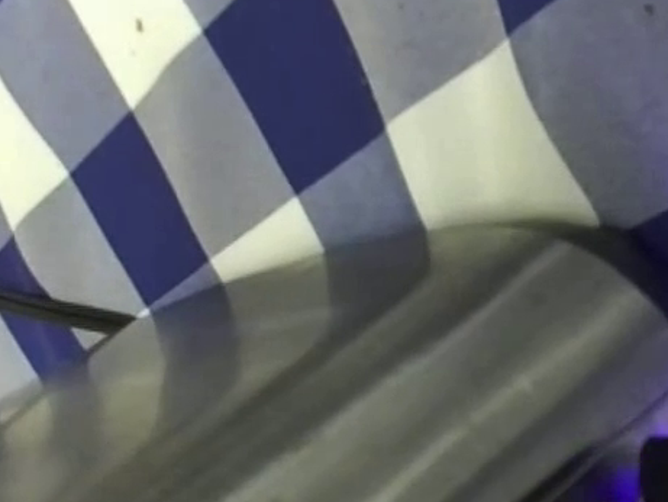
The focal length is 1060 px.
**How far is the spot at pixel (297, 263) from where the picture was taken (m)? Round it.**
0.27 m

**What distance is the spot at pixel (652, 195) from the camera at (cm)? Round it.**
20 cm

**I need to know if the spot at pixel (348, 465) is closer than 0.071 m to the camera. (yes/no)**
No

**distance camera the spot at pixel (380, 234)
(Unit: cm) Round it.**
26 cm

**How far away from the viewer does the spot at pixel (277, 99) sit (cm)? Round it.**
27 cm

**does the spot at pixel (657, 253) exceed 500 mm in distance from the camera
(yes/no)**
No

